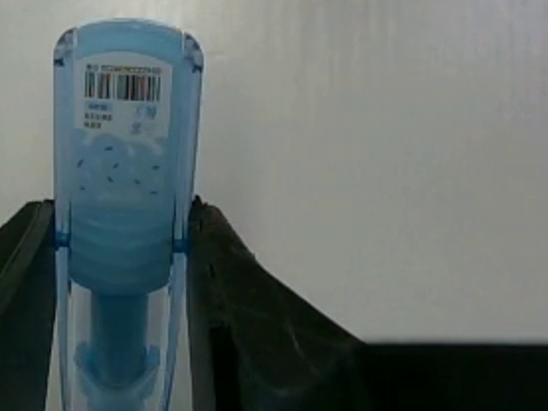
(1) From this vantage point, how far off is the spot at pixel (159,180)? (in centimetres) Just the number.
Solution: 13.6
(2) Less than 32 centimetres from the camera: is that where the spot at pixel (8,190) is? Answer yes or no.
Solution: yes
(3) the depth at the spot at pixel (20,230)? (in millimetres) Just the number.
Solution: 125
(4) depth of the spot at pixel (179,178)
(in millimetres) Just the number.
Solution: 138
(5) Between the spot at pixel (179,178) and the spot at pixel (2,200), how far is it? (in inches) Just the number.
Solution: 4.8
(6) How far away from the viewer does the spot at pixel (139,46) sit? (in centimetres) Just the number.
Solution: 12.8
